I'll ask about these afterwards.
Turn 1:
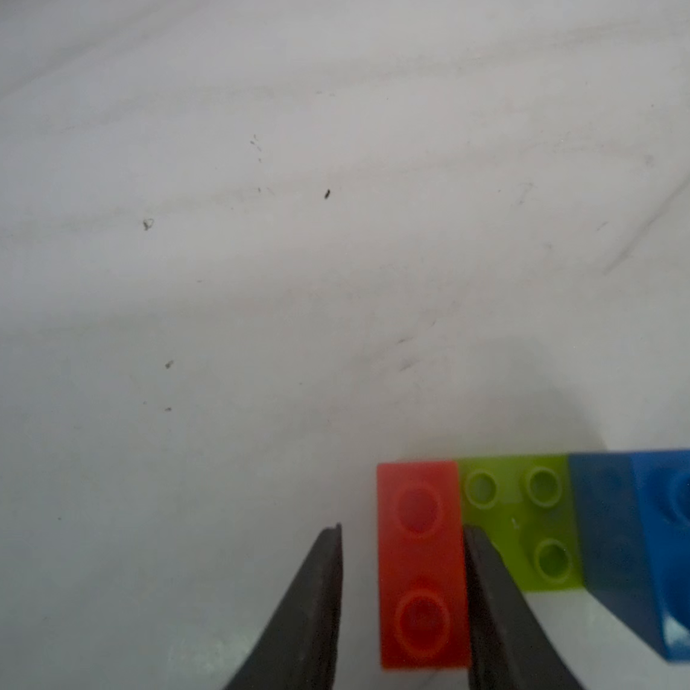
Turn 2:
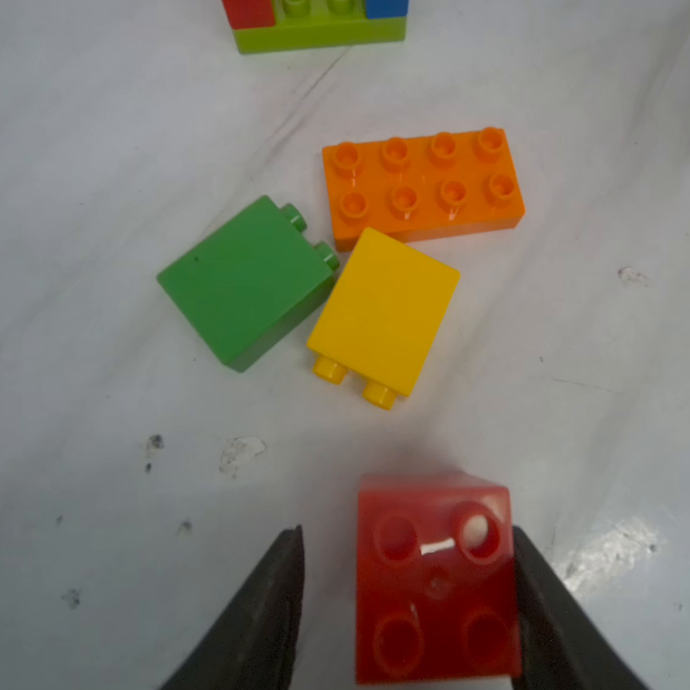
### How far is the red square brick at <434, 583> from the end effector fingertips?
0.7 inches

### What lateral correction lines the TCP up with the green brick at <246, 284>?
left by 1.7 inches

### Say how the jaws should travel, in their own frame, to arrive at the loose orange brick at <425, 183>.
right by 0.3 inches; up by 2.6 inches; forward by 2.9 inches

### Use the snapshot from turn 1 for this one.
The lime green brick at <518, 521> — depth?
4.1 inches

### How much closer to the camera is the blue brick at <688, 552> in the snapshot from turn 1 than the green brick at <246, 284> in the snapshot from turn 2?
1.7 inches

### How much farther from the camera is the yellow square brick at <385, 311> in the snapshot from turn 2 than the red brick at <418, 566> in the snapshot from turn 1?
1.8 inches

